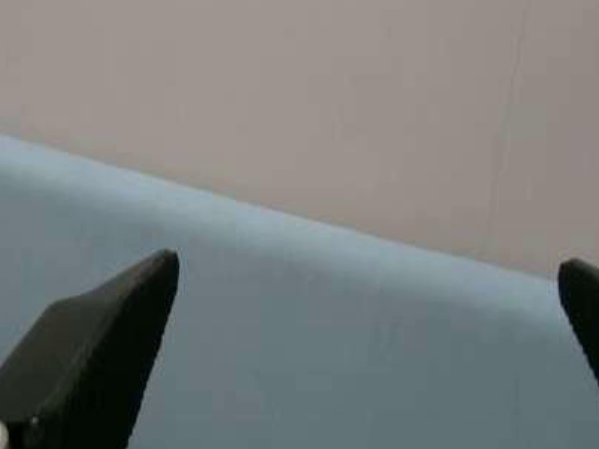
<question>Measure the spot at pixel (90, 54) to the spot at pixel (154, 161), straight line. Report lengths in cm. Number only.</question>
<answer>18.5</answer>
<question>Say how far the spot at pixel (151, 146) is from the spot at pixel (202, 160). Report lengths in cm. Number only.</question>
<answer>10.1</answer>
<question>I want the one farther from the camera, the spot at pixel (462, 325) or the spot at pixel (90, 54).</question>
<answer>spot at pixel (90, 54)</answer>
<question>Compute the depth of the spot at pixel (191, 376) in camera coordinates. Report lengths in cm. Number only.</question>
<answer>73.3</answer>
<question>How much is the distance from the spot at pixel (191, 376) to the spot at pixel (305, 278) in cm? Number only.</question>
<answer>24.1</answer>
